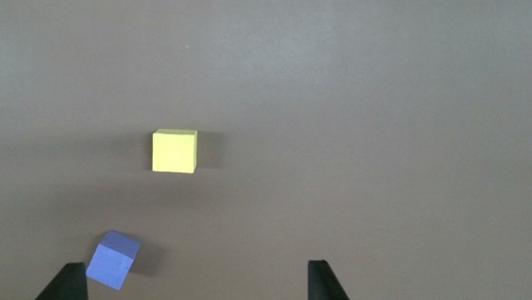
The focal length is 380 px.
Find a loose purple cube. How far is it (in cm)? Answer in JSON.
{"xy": [111, 260], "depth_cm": 59.0}
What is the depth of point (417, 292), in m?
0.662
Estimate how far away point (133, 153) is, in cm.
62.9
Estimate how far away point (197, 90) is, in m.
0.616
